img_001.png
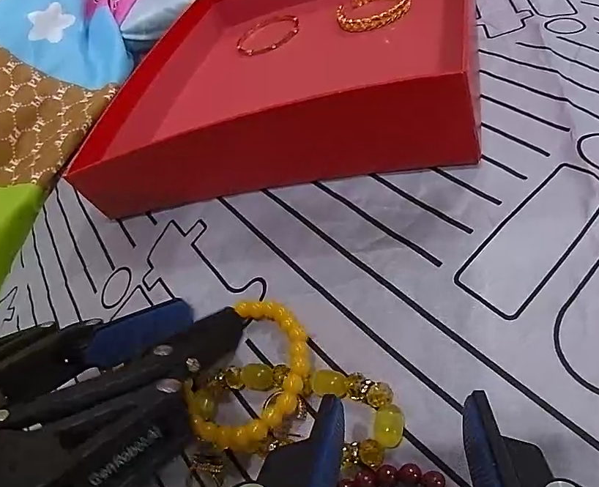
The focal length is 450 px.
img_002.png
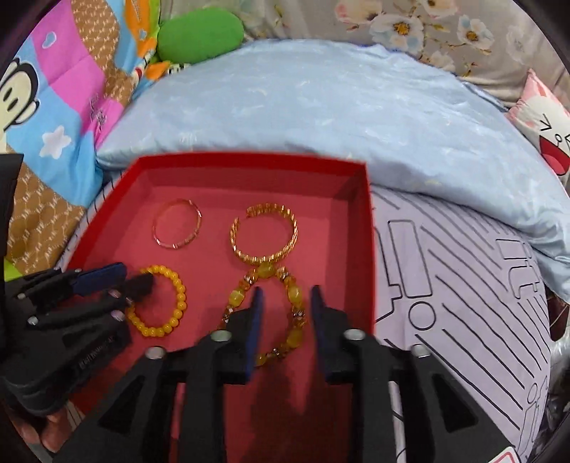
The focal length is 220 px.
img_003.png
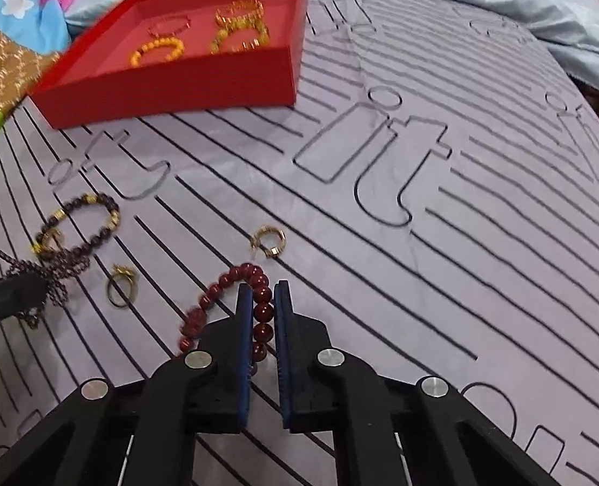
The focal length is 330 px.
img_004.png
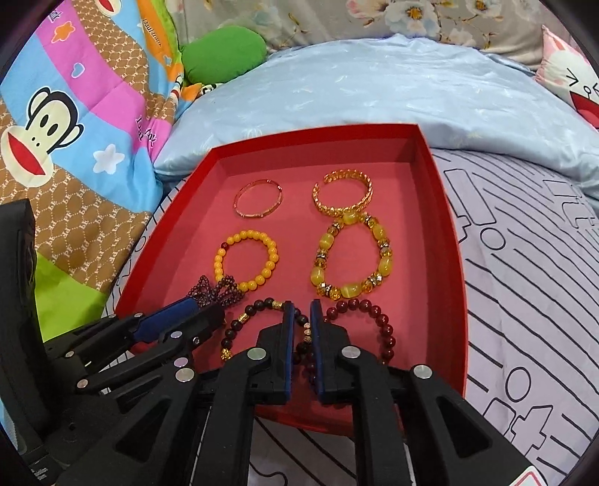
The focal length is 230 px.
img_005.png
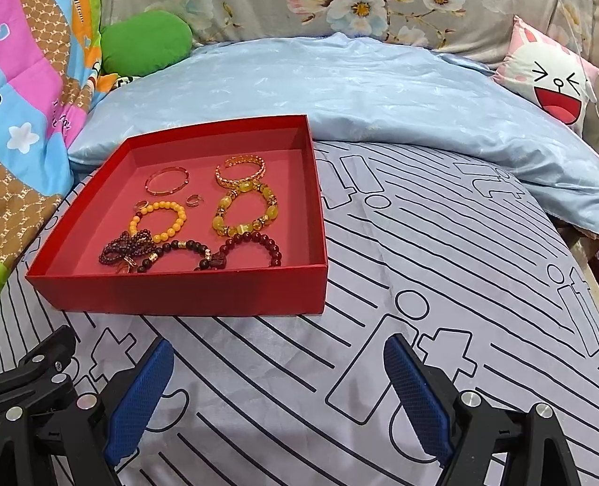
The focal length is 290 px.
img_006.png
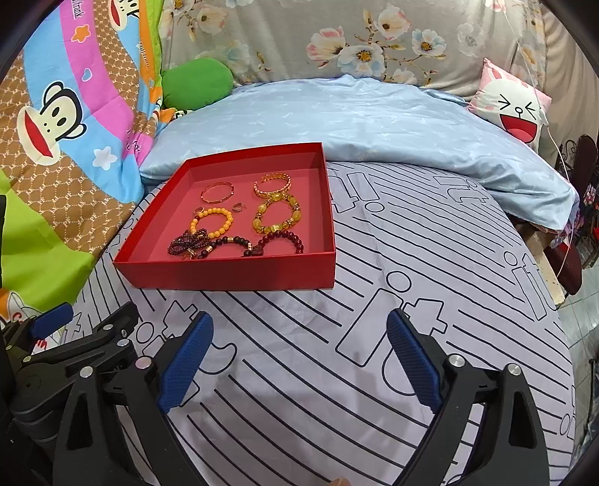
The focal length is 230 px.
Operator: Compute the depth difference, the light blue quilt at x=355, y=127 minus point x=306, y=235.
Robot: 15.4 cm
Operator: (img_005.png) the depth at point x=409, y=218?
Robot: 26.2 cm
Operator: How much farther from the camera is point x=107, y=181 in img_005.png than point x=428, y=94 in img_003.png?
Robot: 5.7 cm
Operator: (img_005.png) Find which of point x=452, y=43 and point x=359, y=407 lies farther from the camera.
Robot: Point x=452, y=43
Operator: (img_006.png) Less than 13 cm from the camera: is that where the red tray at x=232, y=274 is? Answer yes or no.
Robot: No
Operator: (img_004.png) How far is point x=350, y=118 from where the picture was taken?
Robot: 23.4 cm
